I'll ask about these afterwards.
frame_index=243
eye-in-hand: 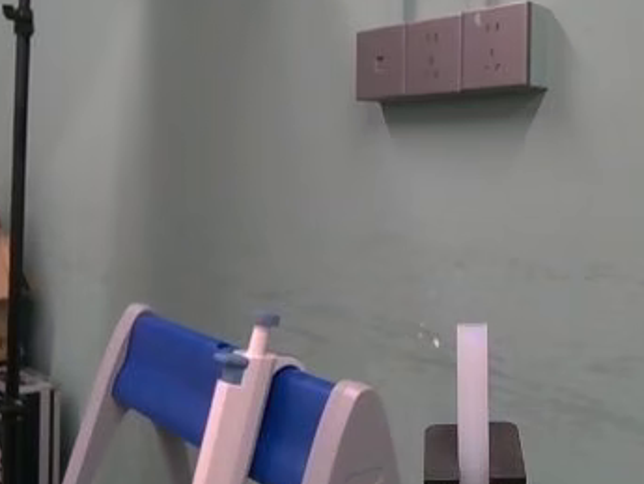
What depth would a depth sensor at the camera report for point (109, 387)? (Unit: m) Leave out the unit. 0.622
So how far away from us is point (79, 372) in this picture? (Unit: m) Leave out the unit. 1.678
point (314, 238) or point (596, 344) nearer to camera point (596, 344)
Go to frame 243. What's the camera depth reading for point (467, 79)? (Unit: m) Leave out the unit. 0.761
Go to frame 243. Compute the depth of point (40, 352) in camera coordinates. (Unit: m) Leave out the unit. 1.860
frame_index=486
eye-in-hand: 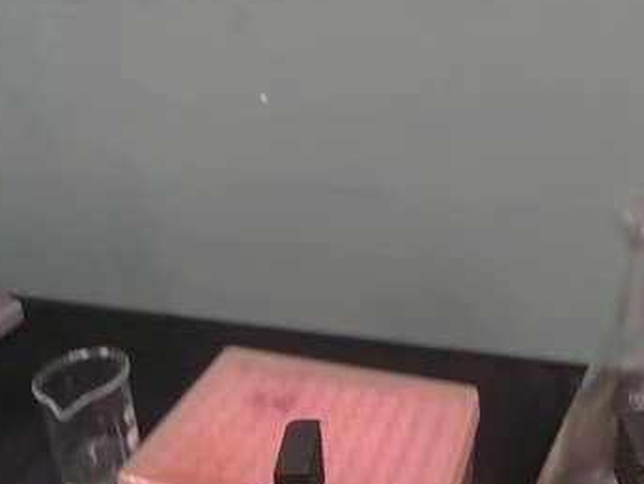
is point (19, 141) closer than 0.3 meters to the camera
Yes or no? No.
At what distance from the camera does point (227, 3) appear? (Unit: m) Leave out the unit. 0.646
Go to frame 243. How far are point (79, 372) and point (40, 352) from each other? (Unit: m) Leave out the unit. 0.234
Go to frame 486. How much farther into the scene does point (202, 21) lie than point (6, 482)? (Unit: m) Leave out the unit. 0.302
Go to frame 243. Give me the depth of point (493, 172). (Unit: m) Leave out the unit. 0.785
